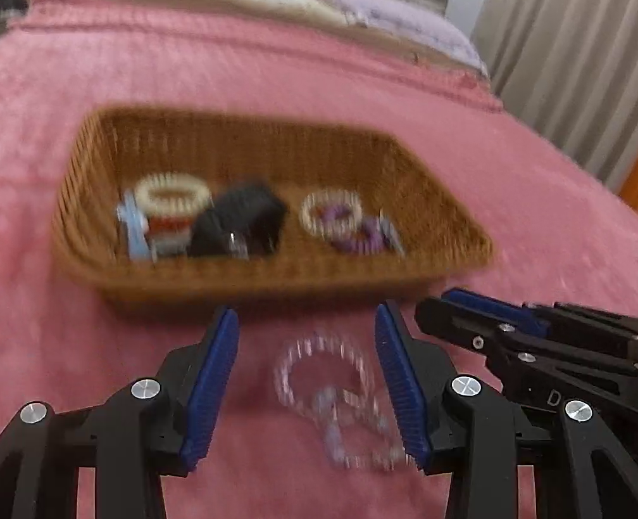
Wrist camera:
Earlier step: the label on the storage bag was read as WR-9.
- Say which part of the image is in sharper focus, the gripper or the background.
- The gripper; the background is blurry.
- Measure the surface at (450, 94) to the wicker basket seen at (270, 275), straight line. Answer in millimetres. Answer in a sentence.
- The Euclidean distance from the surface at (450, 94) to the wicker basket seen at (270, 275) measures 1208 millimetres.
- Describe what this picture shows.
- Black gripper fingers with textured pads reach over a pink blanket where beaded loops lie in front of a wicker basket holding bracelet-like rings and other small items.
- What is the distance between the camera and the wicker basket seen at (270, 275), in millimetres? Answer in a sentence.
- From where the picture was taken, the wicker basket seen at (270, 275) is about 185 millimetres away.
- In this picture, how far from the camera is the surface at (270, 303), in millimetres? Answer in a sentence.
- Looking through the camera, the surface at (270, 303) is about 237 millimetres away.
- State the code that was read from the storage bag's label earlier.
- WR-9
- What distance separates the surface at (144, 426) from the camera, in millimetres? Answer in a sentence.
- The surface at (144, 426) sits 69 millimetres from the camera.
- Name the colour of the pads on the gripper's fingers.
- The pads on the gripper's fingers are blue.
